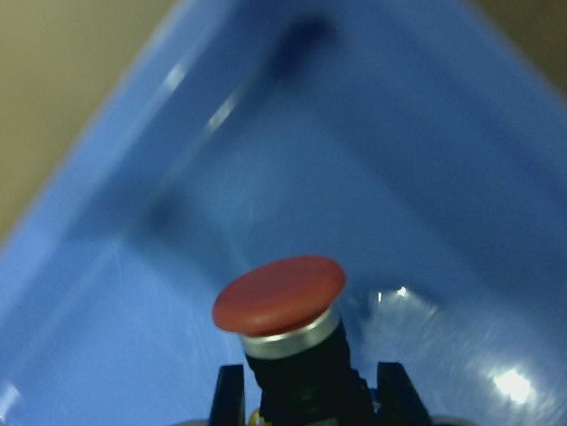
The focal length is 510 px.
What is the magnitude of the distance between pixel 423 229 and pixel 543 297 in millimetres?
53

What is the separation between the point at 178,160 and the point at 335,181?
5.9cm

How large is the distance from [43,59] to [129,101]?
62 mm

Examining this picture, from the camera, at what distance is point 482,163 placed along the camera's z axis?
0.602 ft

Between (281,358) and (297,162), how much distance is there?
0.237 feet

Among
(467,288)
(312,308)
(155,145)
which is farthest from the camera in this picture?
(467,288)

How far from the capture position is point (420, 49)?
160mm

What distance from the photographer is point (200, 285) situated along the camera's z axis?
206 mm

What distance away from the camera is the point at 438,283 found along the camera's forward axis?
19.7 centimetres

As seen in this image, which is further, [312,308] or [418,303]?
[418,303]

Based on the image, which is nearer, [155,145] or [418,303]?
[155,145]

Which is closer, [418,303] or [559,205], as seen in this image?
[559,205]

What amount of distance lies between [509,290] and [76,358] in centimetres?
18.0

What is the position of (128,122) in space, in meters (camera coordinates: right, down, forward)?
(-0.049, -0.029, 0.161)

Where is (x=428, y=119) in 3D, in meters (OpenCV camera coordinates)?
(0.051, -0.033, 0.181)

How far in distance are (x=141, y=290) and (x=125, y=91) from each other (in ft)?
0.283

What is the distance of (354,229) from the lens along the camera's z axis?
0.194 metres

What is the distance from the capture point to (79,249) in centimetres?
19.2

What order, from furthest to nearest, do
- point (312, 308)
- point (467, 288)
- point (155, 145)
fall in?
1. point (467, 288)
2. point (155, 145)
3. point (312, 308)

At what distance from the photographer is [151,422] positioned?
0.737 feet

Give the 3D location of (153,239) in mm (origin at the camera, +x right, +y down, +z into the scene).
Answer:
(-51, 10, 203)

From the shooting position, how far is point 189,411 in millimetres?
222

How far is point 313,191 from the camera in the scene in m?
0.192
